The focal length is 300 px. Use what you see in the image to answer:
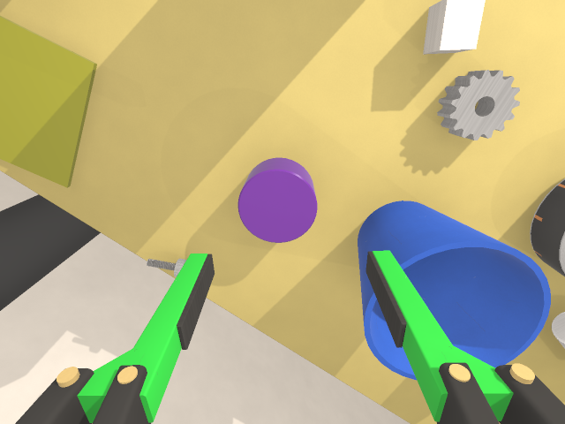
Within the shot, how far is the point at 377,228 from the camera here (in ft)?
0.63

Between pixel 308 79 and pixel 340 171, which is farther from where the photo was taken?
pixel 340 171

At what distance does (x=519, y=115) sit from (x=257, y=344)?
58.9 cm

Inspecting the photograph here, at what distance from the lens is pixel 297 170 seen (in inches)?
7.35

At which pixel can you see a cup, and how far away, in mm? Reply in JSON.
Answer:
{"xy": [454, 284], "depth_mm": 203}

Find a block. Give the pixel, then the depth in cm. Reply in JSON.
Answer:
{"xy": [453, 26], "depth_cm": 15.4}

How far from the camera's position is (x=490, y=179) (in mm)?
208

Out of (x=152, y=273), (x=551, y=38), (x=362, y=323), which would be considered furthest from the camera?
(x=152, y=273)

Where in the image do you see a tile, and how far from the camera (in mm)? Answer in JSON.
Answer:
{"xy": [41, 102], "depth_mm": 194}

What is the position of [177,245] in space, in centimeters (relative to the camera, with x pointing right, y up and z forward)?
(-8.2, -2.6, 23.6)

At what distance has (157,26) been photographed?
17.8 cm

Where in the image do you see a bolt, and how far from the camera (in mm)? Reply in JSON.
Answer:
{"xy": [167, 265], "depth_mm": 232}

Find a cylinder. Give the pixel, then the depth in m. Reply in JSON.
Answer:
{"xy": [278, 200], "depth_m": 0.185}

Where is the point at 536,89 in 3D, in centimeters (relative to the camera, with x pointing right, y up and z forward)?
(15.5, 7.5, 18.5)

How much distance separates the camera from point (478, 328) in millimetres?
177

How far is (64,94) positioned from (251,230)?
146mm

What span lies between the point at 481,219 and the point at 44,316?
1.715 ft

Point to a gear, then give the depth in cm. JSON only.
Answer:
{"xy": [486, 107], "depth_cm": 18.0}

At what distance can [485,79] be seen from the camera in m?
0.17

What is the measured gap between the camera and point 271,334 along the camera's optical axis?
268 mm

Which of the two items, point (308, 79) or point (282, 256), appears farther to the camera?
point (282, 256)

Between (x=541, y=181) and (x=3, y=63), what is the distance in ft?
1.17

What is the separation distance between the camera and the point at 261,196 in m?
0.18
